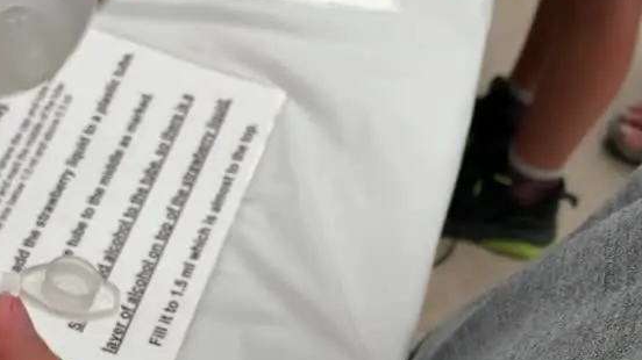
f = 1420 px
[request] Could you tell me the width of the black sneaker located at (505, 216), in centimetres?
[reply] 9.8 cm
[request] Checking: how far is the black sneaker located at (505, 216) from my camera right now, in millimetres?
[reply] 1092 mm
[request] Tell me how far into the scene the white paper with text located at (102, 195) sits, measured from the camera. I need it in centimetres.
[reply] 59.8 cm
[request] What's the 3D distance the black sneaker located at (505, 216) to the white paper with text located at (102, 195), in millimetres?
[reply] 582 mm
